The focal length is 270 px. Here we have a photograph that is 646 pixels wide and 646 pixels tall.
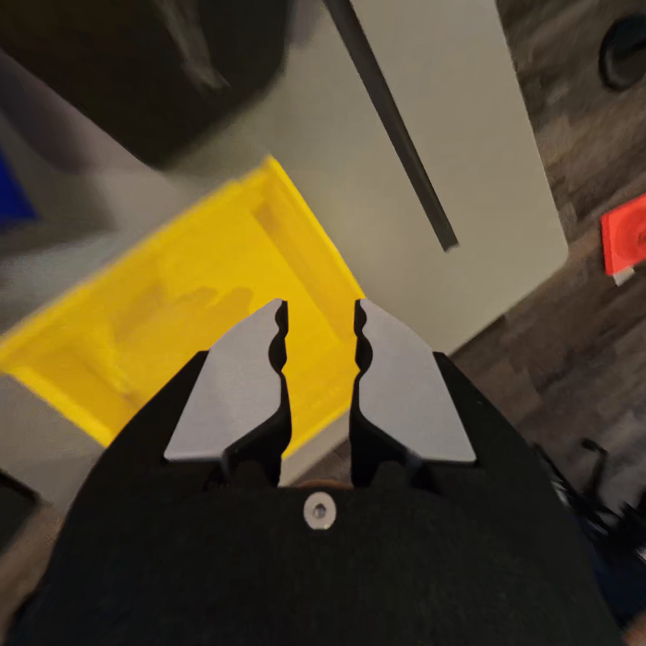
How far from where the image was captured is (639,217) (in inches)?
47.20

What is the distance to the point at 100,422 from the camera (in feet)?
0.886

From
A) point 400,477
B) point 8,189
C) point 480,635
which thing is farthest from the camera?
point 8,189

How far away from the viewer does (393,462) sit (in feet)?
0.197

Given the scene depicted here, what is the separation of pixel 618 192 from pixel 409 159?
5.250ft

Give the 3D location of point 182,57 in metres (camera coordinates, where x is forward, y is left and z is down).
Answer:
(0.162, 0.084, -0.159)

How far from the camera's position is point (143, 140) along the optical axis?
208 millimetres

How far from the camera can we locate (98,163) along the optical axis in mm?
258

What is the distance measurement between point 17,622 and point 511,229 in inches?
38.51

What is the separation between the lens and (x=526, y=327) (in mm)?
1309

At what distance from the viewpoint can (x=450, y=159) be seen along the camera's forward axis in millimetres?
338

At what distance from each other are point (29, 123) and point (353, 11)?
1.068ft

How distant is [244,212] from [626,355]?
7.185ft

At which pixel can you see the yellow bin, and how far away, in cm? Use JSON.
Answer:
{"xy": [195, 300], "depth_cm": 30.7}

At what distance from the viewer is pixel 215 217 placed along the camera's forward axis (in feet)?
0.770

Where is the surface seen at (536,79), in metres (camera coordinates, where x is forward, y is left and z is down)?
(1.028, -0.809, -0.923)

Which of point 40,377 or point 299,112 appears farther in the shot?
point 299,112

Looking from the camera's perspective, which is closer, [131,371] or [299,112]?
[299,112]
